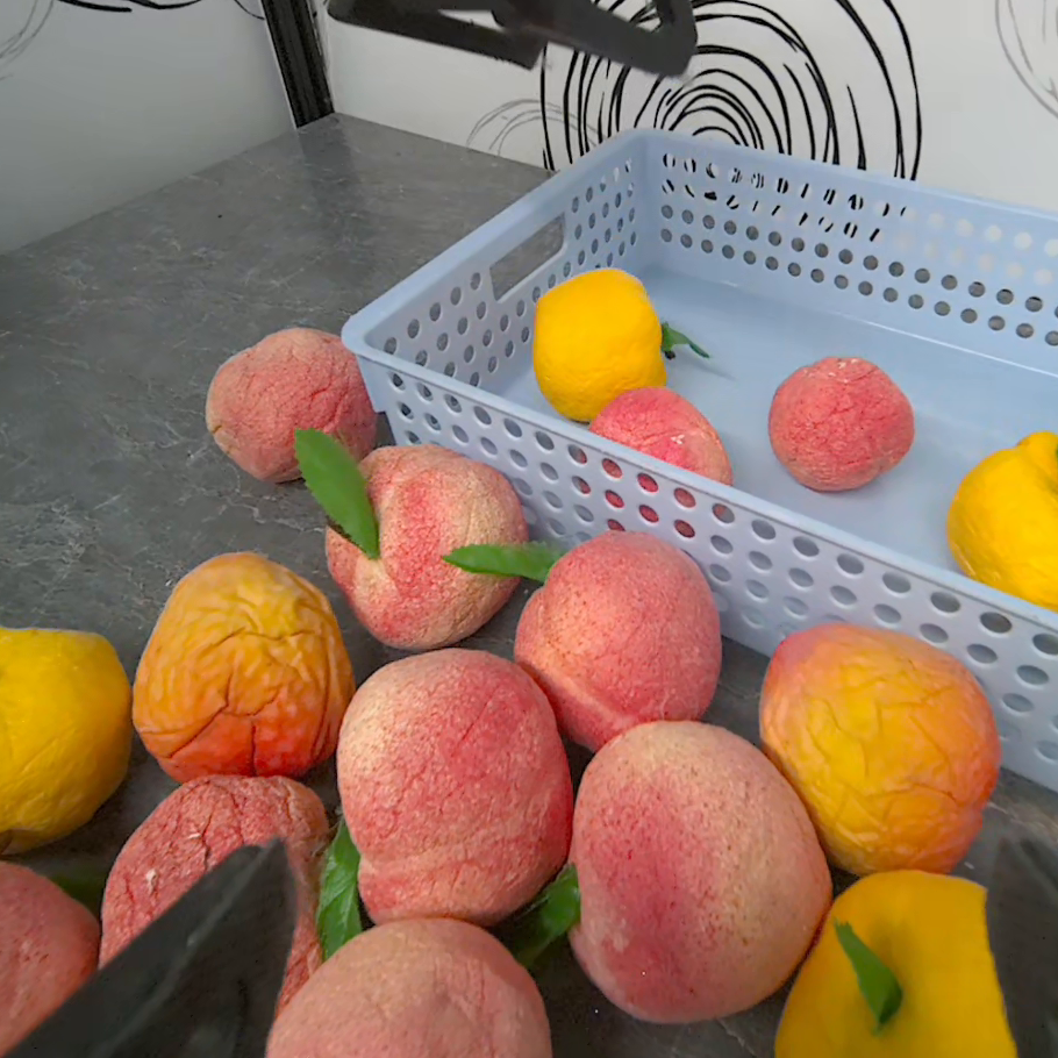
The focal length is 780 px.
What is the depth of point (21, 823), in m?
0.227
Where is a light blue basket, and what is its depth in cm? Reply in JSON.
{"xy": [792, 259], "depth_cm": 47.1}
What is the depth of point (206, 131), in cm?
71.3
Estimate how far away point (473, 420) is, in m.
0.305
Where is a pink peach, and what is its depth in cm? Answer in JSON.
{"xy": [699, 860], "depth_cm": 18.5}
